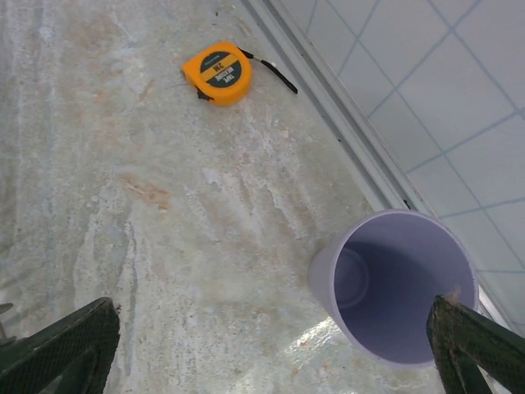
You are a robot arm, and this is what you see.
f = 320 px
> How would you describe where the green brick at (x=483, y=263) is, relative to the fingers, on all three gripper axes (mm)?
I'd need a view that shows the green brick, and this one doesn't.
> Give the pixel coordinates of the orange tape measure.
(x=220, y=74)
